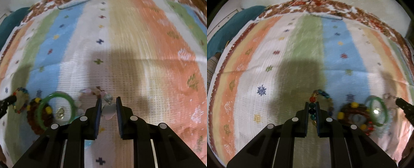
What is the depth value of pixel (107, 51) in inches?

7.0 inches.

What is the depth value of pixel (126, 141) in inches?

4.7 inches.

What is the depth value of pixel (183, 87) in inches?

5.1 inches.

